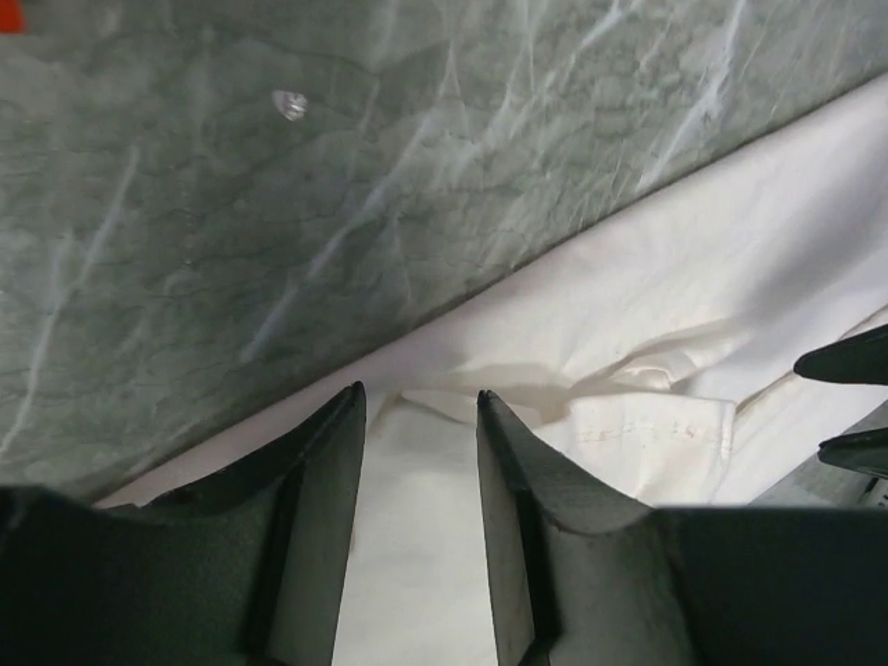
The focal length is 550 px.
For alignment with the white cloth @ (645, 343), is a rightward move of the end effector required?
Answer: yes
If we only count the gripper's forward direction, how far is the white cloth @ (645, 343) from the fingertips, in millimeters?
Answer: 60 millimeters
